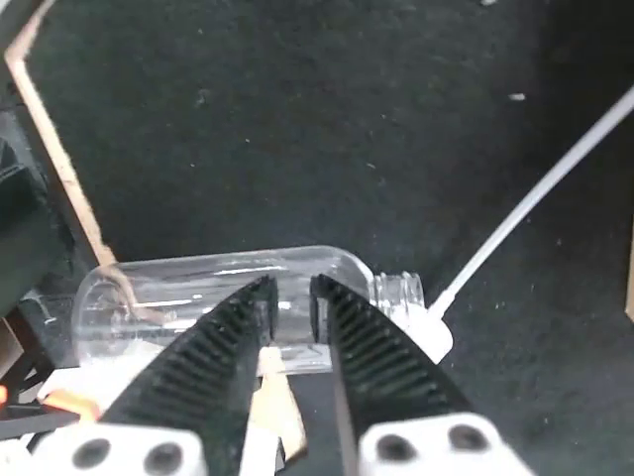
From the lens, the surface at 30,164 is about 151 millimeters away.
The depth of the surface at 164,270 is 169 millimeters.
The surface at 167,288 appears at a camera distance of 170 millimeters.
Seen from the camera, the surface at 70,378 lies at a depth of 193 millimeters.
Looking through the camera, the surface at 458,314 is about 174 millimeters away.
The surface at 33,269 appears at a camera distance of 160 millimeters.
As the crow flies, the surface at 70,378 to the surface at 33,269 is 60 millimeters.
